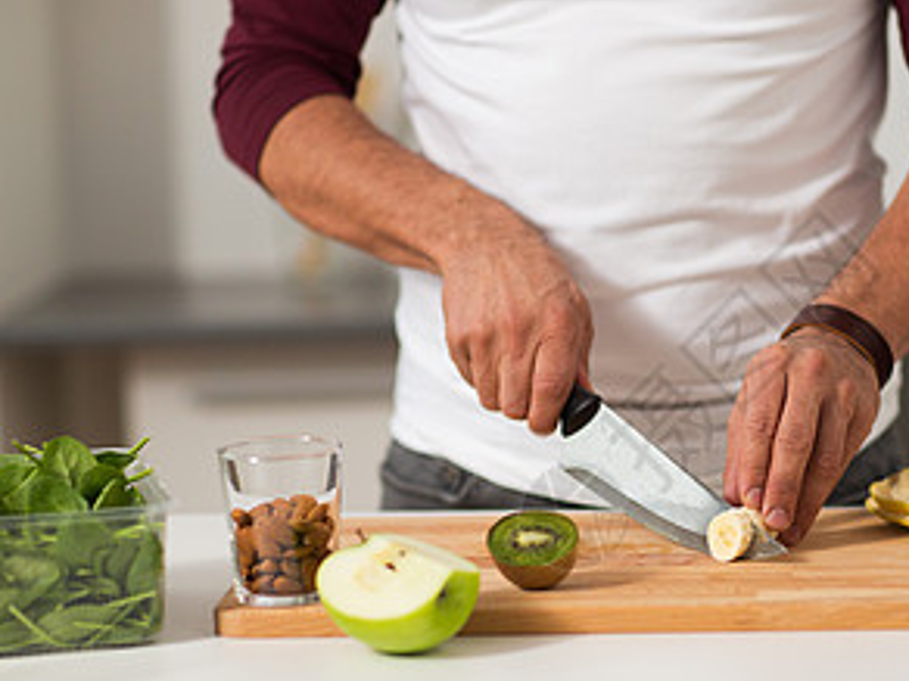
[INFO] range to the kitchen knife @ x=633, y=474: 1.5 metres
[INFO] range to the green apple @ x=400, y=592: 1.4 metres
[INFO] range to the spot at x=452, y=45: 1.8 metres
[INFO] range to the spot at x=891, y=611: 1.4 metres
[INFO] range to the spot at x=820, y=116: 1.7 metres
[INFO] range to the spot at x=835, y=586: 1.4 metres
